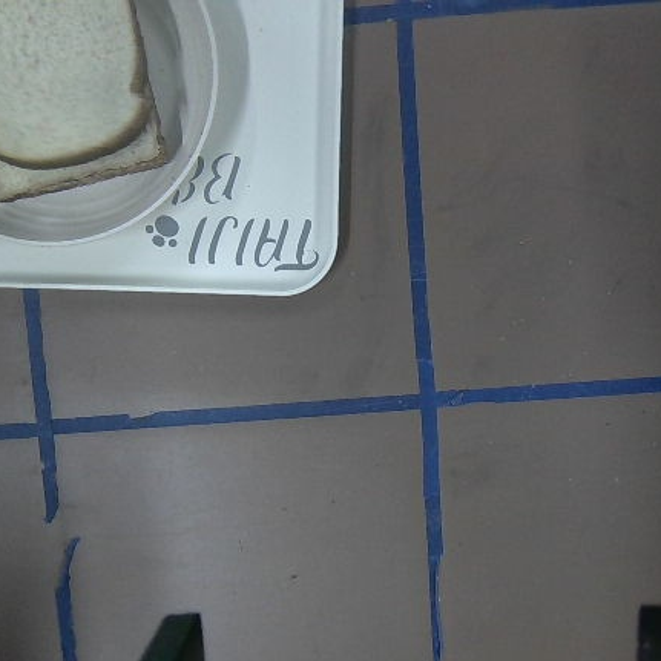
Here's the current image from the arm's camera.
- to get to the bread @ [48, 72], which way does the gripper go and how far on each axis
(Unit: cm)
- 18.8 cm left, 19.5 cm up, 25.8 cm forward
